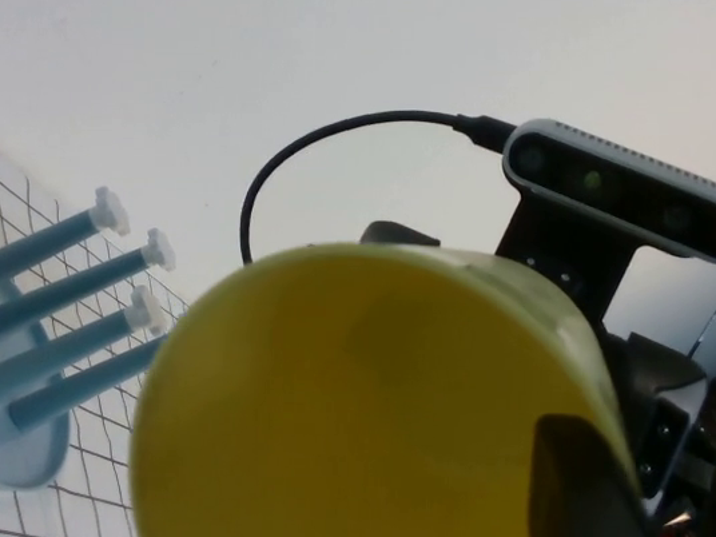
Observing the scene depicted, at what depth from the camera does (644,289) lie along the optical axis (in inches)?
49.17

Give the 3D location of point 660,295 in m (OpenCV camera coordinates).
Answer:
(0.474, 0.043, 1.282)

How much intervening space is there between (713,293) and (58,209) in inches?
40.66

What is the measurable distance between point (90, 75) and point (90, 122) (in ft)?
0.181

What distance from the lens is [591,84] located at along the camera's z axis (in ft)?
2.978

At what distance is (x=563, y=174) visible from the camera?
0.271m

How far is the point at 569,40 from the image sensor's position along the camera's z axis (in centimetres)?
84.2

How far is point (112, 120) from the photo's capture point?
0.734 metres

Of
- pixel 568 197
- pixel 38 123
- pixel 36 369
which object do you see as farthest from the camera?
pixel 38 123

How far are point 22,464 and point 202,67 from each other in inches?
14.44

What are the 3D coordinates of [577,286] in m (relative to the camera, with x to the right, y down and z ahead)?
(0.074, 0.006, 0.274)

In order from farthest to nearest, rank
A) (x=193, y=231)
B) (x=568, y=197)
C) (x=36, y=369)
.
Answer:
(x=193, y=231) → (x=36, y=369) → (x=568, y=197)

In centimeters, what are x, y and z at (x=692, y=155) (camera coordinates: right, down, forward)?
(44.3, -15.0, 108.7)

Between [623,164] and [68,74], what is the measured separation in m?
0.540

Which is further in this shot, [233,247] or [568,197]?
[233,247]

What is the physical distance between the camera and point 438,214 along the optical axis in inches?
40.27

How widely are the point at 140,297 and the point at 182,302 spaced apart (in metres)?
0.484

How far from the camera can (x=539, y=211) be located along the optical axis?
0.901 ft

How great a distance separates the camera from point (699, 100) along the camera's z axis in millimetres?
994

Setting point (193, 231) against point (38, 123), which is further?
point (193, 231)

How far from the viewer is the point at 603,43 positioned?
861mm

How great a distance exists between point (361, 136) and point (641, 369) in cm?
66.9

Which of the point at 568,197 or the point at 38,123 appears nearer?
the point at 568,197
